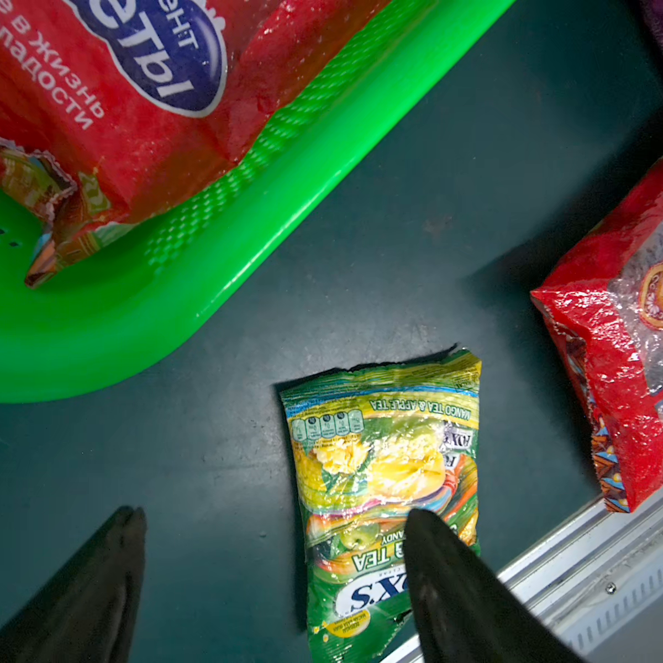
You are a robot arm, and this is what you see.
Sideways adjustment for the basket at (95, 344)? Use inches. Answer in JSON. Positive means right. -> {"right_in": -2.1}
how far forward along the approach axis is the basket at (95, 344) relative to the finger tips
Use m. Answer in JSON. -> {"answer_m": 0.031}
